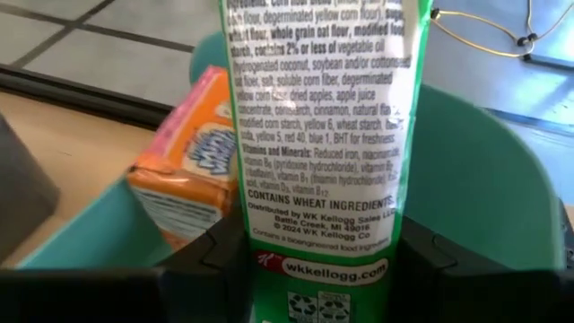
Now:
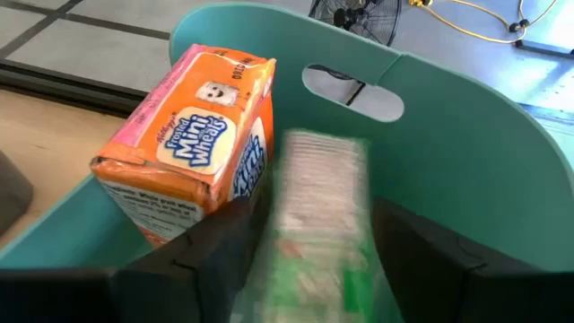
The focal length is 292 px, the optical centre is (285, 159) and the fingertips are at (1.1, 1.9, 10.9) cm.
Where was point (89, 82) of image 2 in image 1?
[108, 93]
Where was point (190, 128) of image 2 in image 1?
[211, 141]
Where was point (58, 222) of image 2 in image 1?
[88, 223]
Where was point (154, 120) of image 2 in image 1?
[180, 135]
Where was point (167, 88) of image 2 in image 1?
[189, 106]
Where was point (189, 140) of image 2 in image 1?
[210, 152]
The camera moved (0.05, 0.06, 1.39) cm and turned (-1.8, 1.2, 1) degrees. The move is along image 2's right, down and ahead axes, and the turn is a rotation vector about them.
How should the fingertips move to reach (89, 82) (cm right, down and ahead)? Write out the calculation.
Same point in image 1: (108, 93)
Lens distortion: small
Corrected for the turn = (108, 93) rotated by (1.8, -1.2, -1) degrees = (97, 86)
Shift in x = 97 - 89 = 8 px, too small to triangulate
Depth by eye: about 25.6 cm
Right of the camera: about -17.4 cm
Down from the camera: about -6.8 cm
Offset = (right, down, depth) - fingertips = (-17.4, -6.8, 25.6) - (1.1, 1.9, 10.9) = (-18.5, -8.7, 14.7) cm
Between the fingers? no
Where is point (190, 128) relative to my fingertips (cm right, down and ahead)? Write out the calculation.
Same point in image 1: (211, 141)
Lens distortion: small
Corrected for the turn = (211, 141) rotated by (1.8, -1.2, -1) degrees = (204, 133)
Shift in x = 204 - 190 = 14 px
Pixels from centre = 204 - 285 = -81 px
Depth = (focal length * move right - pixels from centre * move ahead) / shift = (292 * 0.05 - (-81) * 1.39) / 14 = (14.6 - (-112.59)) / 14 = 127.19 / 14 = 9.1 cm
Right of the camera = (x - centre x) * depth / focal length = (190 - 285) * 9.1 / 292 = -3.0 cm
Down from the camera = (y - centre y) * depth / focal length = (128 - 159) * 9.1 / 292 = -1.0 cm
Offset = (right, down, depth) - fingertips = (-3.0, -1.0, 9.1) - (1.1, 1.9, 10.9) = (-4.1, -2.9, -1.8) cm
Between the fingers? no
